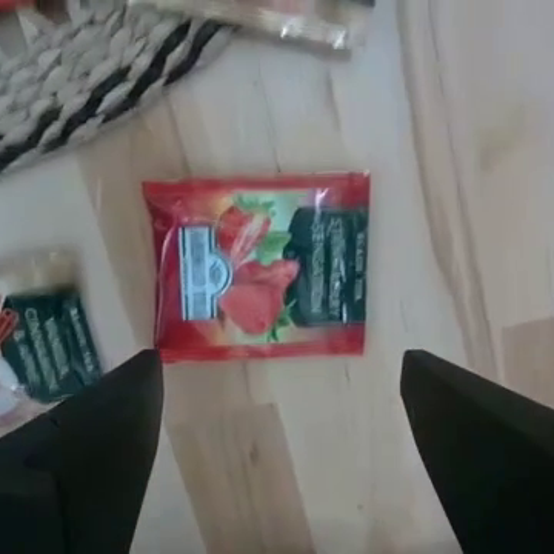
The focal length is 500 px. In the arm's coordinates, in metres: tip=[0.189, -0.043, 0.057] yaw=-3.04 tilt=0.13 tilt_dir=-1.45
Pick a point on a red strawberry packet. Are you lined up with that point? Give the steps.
Red strawberry packet: pixel (259, 237)
Spot straight below the gripper: (268, 296)
Gap right in the image ~ -0.004 m
Gap up in the image ~ 0.020 m
Image right, in the arm's axes = (cos(yaw), sin(yaw)) = (cos(-3.04), sin(-3.04)) = (-0.995, -0.101)
Image up, in the arm's axes = (-sin(yaw), cos(yaw)) = (0.101, -0.995)
Move = gap right * image right + gap up * image up = -0.004 * (-0.995, -0.101) + 0.020 * (0.101, -0.995) = (0.006, -0.019) m
New position = tip + move = (0.189, -0.043) + (0.006, -0.019) = (0.195, -0.062) m
Length of the move = sqrt(0.006**2 + (-0.019)**2) = 0.01992 m
Lined up (within 0.02 m)? 0.01992 < 0.02, so yes
